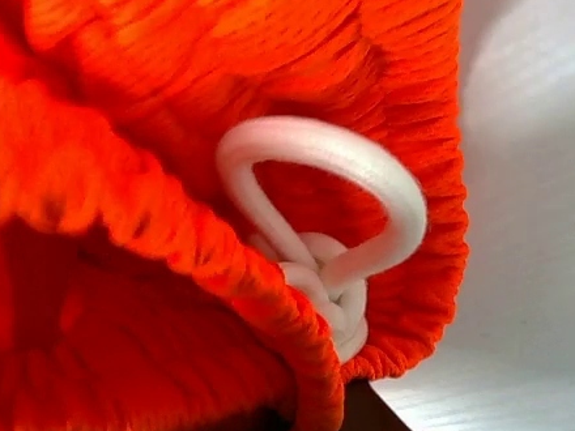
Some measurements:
**To get my fingers lined up with the knotted drawstring seen at (327, 246), which way and how far do I move sideways? Measure in cm.**
Right by 0.4cm.

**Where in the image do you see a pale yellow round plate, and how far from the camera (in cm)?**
No pale yellow round plate in view.

